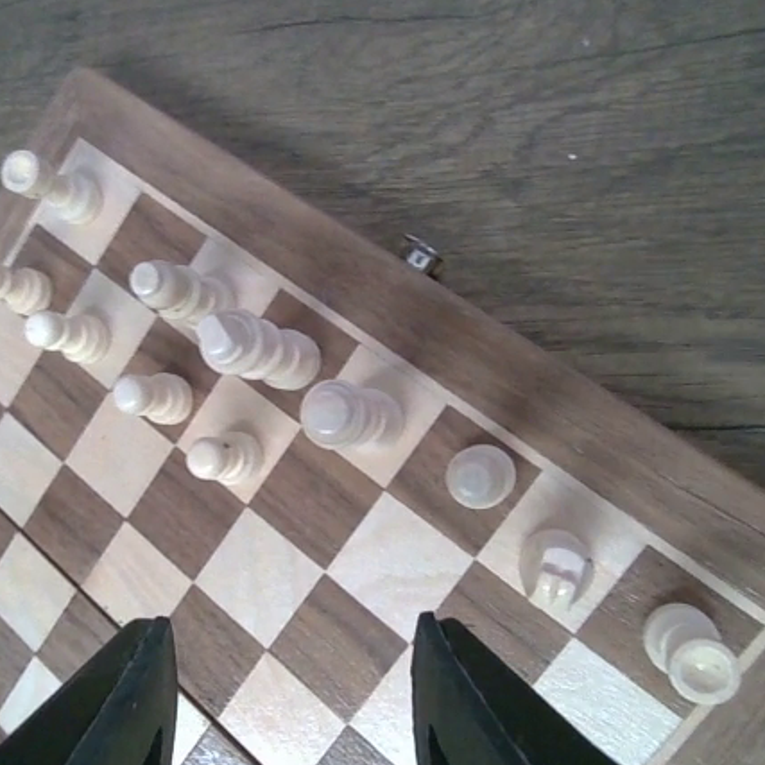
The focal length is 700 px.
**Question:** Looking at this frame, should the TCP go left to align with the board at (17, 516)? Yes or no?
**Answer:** yes

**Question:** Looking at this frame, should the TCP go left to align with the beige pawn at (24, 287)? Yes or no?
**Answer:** yes

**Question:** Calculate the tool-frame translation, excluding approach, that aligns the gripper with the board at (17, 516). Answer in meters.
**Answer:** 0.09m left, then 0.06m down.

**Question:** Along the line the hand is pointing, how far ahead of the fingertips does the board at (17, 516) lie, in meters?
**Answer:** 0.13m forward.

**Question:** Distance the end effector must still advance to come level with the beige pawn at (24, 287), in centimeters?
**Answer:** 15cm.

